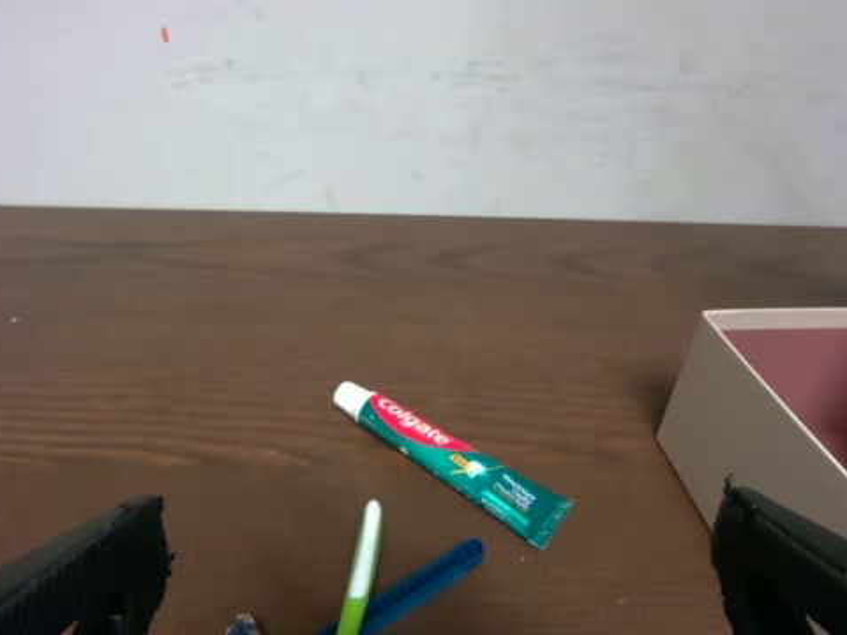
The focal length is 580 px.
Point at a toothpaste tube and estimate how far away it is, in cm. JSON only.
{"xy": [502, 491], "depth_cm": 28.9}
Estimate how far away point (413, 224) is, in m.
0.586
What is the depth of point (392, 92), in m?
0.540
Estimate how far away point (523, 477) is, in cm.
29.7
